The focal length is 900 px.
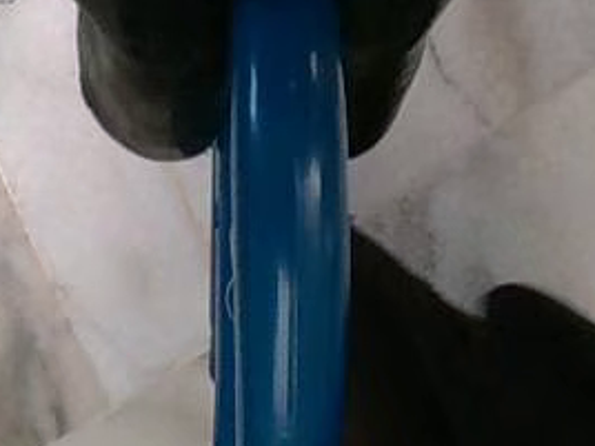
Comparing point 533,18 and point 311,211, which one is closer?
point 311,211

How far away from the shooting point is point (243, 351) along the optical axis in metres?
0.07

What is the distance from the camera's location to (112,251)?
68.5cm

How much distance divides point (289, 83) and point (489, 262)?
2.026 ft

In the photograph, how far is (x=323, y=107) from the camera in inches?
2.57

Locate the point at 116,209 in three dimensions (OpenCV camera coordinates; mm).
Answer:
(-140, -11, 681)

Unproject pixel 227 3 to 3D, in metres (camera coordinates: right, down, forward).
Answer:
(-0.005, -0.017, 0.068)

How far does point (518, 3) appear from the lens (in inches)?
25.79

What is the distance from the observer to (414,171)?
66.4 centimetres

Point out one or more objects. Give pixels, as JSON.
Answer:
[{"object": "blue hanger", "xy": [283, 311]}]

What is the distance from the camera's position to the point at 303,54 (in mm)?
65

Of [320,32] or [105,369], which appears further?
[105,369]

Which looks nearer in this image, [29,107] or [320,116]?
[320,116]

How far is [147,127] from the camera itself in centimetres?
8.8

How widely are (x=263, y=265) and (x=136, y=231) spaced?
0.63 m

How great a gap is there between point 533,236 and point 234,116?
62.9 centimetres

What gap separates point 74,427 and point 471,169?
1.187 ft

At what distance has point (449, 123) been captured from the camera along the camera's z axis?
0.66 meters
